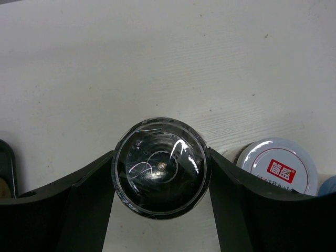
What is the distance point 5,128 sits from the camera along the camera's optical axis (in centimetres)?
26.9

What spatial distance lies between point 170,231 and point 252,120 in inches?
6.68

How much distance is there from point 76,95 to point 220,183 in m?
0.238

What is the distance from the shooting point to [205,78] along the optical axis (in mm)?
277

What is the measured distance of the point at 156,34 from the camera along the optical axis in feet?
0.956

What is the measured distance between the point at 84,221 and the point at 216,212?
0.231 feet

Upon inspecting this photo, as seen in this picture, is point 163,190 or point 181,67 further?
point 181,67

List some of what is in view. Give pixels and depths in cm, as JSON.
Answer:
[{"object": "red label", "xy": [278, 165], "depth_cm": 16.0}]

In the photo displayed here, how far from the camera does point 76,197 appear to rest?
0.082 metres

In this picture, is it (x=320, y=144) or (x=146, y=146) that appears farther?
(x=320, y=144)

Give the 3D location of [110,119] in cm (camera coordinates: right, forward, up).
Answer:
(-7.5, 26.8, 1.1)

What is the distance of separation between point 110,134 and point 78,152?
0.047m

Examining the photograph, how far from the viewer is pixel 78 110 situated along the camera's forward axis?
272 mm

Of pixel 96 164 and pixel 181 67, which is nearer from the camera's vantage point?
pixel 96 164

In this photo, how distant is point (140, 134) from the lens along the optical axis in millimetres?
129

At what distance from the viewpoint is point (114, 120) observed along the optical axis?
0.268 m

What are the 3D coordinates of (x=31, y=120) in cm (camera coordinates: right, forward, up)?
(-18.2, 27.0, 1.0)

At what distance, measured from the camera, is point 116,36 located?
292 mm
